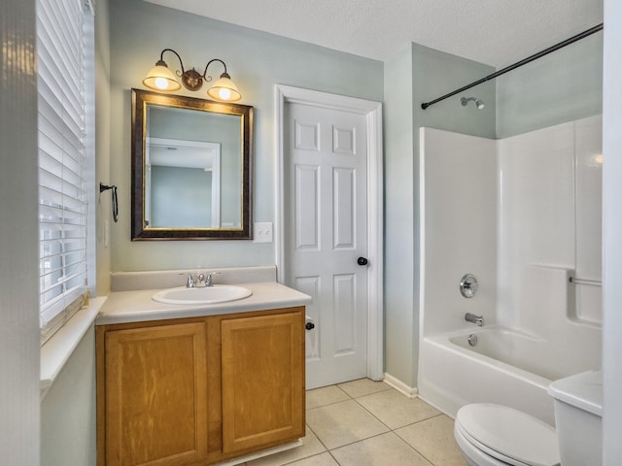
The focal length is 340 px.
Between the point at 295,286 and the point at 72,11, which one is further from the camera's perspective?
the point at 295,286

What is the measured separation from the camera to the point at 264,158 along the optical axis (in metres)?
2.27

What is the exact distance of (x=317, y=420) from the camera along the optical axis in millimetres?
2070

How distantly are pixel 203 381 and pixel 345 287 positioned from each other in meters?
1.31

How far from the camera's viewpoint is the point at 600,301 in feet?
6.87

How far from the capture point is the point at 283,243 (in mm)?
2311

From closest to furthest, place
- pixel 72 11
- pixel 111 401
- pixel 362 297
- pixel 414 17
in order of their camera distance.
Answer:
pixel 72 11
pixel 111 401
pixel 414 17
pixel 362 297

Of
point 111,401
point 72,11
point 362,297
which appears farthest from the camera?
point 362,297

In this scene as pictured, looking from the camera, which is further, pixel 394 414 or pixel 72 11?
pixel 394 414

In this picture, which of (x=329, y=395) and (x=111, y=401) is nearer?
(x=111, y=401)

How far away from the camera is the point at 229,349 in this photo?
1582 mm

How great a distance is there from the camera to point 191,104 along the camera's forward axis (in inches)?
80.6

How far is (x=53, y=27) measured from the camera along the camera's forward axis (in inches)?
36.9

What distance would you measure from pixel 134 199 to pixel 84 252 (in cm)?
62

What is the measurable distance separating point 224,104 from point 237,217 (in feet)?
2.37

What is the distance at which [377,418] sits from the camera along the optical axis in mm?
2086

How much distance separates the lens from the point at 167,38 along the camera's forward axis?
6.57ft

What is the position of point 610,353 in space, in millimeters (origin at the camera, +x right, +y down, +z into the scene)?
(630, 254, 709)

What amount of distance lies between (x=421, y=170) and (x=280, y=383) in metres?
1.66

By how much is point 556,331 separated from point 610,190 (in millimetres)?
1988

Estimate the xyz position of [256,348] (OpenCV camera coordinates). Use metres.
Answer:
(-0.27, 0.56, 1.64)

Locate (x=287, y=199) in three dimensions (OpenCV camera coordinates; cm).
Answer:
(-17, -24, 240)

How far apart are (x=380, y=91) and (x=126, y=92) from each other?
5.82 ft
